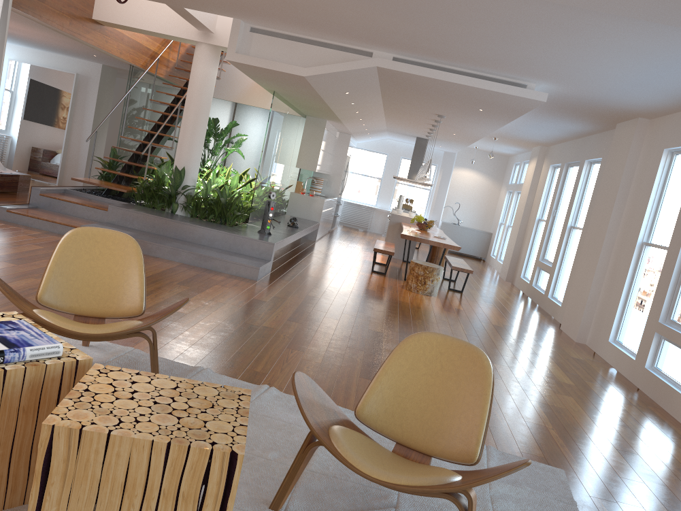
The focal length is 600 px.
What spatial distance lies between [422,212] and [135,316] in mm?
13592

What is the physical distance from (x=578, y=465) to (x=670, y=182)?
3965mm

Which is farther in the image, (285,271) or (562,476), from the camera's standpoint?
(285,271)

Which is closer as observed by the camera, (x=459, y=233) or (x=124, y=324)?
(x=124, y=324)

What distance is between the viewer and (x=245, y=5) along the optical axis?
5768 mm

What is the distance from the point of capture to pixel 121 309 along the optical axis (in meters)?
3.35

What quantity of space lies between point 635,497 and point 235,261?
457cm

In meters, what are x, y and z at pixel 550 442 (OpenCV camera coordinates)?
(1.31, 1.17, 3.76)

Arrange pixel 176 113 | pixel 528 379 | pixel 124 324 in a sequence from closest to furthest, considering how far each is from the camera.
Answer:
pixel 124 324 → pixel 528 379 → pixel 176 113

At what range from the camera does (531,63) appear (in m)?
5.56

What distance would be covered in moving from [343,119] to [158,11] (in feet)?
12.7

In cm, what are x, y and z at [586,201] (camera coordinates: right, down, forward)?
(361, -79, 887)

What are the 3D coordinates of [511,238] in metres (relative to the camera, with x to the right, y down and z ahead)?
(3.48, -0.35, 12.31)

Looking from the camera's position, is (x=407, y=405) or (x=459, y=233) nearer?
(x=407, y=405)

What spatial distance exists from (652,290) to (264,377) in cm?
425

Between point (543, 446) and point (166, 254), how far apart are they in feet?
15.0

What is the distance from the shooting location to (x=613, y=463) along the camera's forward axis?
3663 mm

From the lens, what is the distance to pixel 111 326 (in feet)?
9.79

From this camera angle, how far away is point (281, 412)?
3304mm

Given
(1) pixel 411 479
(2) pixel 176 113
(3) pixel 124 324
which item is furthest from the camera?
(2) pixel 176 113

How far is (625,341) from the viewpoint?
636 cm

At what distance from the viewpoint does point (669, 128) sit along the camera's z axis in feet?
20.8

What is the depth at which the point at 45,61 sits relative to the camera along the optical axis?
36.5ft
